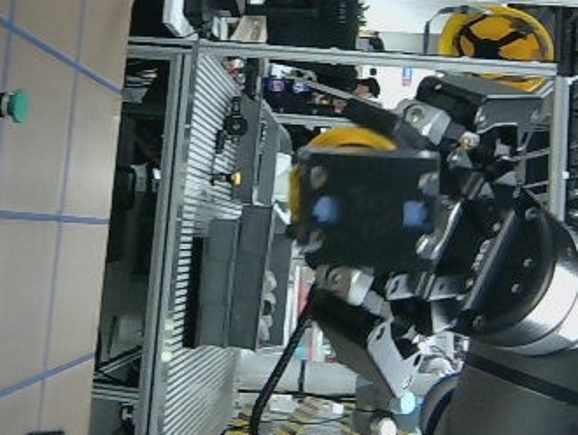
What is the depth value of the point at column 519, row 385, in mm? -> 480 mm
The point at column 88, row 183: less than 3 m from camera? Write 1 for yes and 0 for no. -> 1
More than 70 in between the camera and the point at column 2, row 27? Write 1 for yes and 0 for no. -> 0
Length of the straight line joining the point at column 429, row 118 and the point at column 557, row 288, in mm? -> 137 mm
